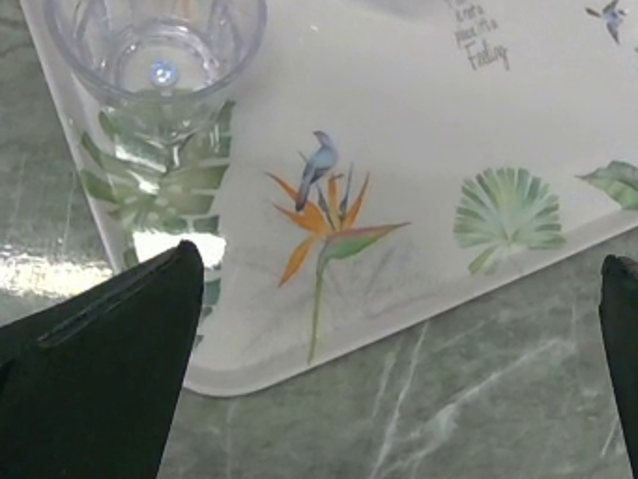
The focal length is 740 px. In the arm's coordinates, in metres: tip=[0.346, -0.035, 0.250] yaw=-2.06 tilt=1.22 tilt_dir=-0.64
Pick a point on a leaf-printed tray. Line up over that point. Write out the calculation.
Leaf-printed tray: pixel (449, 131)
Where the gripper would land: (238, 350)
Offset right in the picture ≈ 0.107 m
Offset up in the picture ≈ 0.127 m
Picture right, in the arm's axes = (cos(yaw), sin(yaw)) = (cos(-2.06), sin(-2.06)) = (-0.470, -0.883)
Picture up, in the arm's axes = (-sin(yaw), cos(yaw)) = (0.883, -0.470)
Move = offset right × picture right + offset up × picture up = 0.107 × (-0.470, -0.883) + 0.127 × (0.883, -0.470) = (0.062, -0.154) m
New position = tip + move = (0.346, -0.035) + (0.062, -0.154) = (0.408, -0.189) m
Length of the move = √(0.062² + (-0.154)²) = 0.166 m
Lined up already (within 0.02 m)? 0.166 ≥ 0.02, so no
